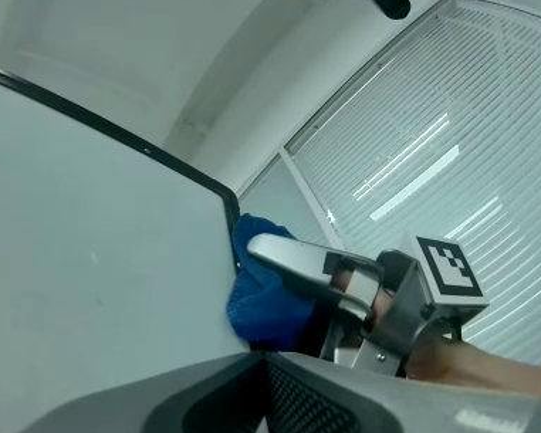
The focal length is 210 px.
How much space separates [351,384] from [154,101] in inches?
65.31

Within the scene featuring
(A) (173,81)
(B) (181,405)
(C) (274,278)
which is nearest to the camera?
(B) (181,405)

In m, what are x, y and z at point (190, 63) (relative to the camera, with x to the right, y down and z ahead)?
(-0.486, -0.984, 1.180)

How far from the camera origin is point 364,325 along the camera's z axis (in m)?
0.130

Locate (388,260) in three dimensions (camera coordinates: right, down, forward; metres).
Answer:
(0.090, 0.032, 0.149)

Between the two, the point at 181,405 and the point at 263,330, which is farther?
the point at 263,330

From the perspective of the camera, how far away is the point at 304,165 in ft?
2.756

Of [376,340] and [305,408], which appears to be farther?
[376,340]

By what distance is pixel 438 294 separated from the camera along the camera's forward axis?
116 mm

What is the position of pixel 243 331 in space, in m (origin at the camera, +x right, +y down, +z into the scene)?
(-0.018, 0.078, 0.133)

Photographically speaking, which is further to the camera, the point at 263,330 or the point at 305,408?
the point at 263,330

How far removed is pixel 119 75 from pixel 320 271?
160.9 centimetres

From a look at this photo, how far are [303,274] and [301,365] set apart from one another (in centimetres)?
7.3

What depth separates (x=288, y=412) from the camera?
72mm

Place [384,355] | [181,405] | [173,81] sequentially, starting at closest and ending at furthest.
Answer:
[181,405]
[384,355]
[173,81]

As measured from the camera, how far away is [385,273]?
14.7 cm

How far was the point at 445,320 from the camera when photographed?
13.0 cm

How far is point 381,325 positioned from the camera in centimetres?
11.4

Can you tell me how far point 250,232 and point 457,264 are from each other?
18.4 cm

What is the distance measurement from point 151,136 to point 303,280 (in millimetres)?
1644

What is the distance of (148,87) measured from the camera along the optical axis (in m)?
1.176

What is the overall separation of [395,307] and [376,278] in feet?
0.098

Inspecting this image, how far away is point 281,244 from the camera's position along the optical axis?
174 mm
